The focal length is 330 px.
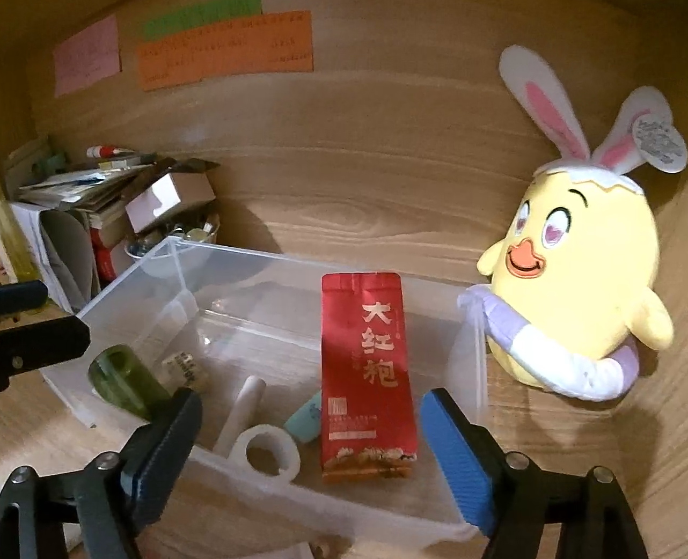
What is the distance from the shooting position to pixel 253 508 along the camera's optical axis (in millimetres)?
155

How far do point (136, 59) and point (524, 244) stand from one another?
435 mm

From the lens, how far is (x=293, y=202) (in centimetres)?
34.4

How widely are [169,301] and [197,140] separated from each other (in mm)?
182

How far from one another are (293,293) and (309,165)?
0.461ft

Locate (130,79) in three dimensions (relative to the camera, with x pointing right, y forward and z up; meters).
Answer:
(-0.242, 0.279, 0.248)

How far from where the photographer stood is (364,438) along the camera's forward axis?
0.555 ft

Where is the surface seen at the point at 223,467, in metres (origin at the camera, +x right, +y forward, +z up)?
(-0.048, 0.112, -0.076)

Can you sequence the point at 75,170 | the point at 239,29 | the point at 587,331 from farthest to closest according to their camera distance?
the point at 75,170 → the point at 239,29 → the point at 587,331

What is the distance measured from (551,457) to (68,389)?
32.5cm

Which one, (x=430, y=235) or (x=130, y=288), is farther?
(x=430, y=235)

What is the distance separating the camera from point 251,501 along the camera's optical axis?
15.5cm

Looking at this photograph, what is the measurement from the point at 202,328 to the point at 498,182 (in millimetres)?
311

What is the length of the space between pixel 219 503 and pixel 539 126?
1.232 feet

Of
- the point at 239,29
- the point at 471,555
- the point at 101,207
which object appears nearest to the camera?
the point at 471,555

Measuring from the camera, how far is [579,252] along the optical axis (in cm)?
17.0

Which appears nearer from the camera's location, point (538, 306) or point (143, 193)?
point (538, 306)

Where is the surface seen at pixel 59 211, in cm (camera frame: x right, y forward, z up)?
(-27.0, 22.7, 7.4)

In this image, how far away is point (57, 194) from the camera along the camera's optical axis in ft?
0.76

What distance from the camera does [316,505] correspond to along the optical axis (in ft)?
0.34

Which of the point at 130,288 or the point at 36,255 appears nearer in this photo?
the point at 130,288

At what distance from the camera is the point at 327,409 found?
0.588 ft

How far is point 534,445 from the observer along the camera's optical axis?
0.20 meters
